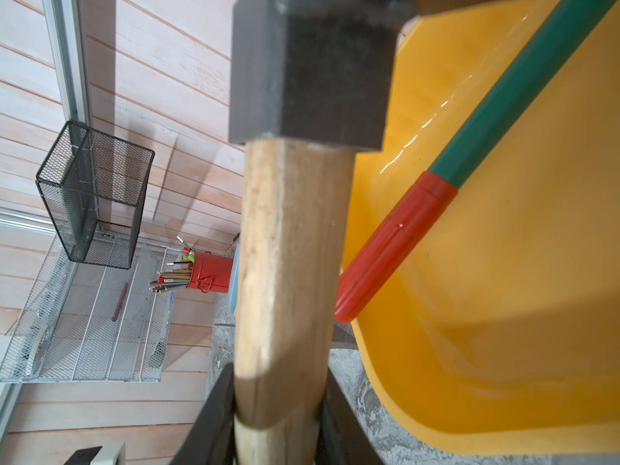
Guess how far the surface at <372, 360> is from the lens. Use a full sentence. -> From the lens, the surface at <372, 360> is about 0.186 m away.
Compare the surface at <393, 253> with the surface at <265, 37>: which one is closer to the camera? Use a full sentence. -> Of the surface at <393, 253> and the surface at <265, 37>, the one in front from the camera's view is the surface at <265, 37>.
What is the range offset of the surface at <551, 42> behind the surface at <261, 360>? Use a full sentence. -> From the viewpoint, the surface at <551, 42> is farther than the surface at <261, 360> by approximately 0.097 m.
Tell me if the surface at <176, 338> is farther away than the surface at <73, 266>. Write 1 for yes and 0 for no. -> 1
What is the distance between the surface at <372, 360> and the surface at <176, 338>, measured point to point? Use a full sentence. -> Measured in 3D, the distance from the surface at <372, 360> to the surface at <176, 338> is 0.755 m.
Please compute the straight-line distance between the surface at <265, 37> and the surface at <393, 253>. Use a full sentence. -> The actual distance between the surface at <265, 37> and the surface at <393, 253> is close to 0.152 m.
